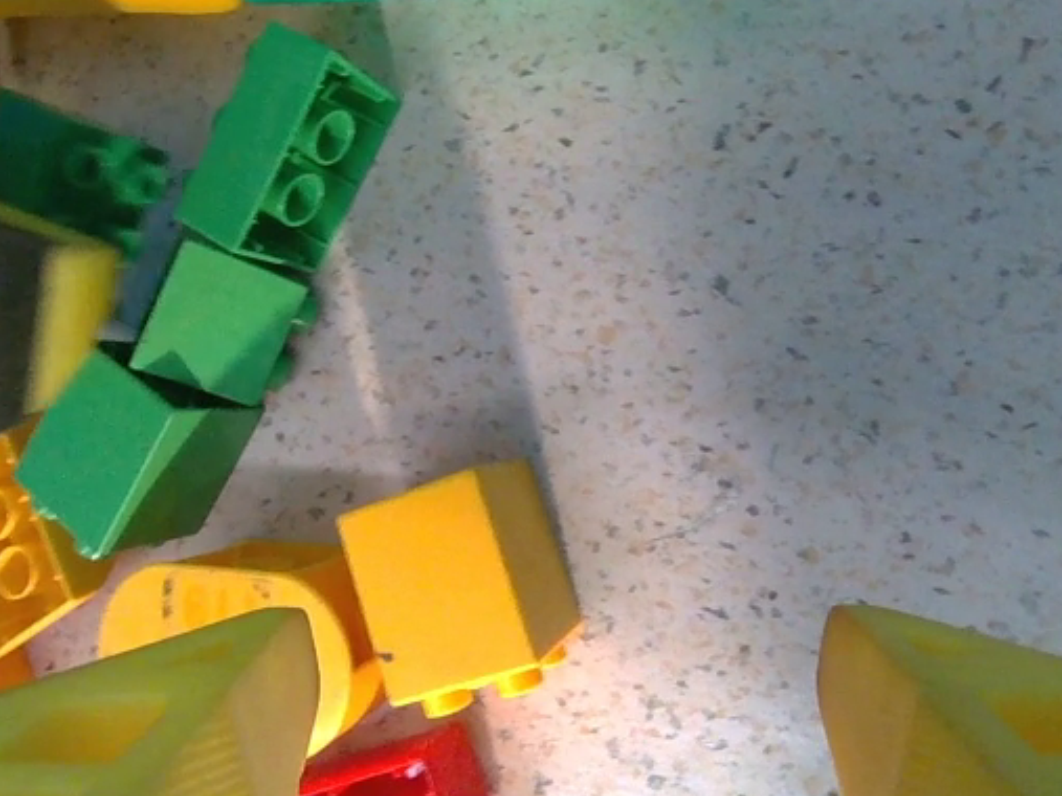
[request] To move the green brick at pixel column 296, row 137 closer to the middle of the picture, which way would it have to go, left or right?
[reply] right
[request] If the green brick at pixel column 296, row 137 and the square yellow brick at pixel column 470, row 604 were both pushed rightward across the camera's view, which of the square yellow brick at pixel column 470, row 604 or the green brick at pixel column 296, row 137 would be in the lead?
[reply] the square yellow brick
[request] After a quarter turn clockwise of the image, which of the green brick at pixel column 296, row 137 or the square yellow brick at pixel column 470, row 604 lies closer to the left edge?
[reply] the square yellow brick
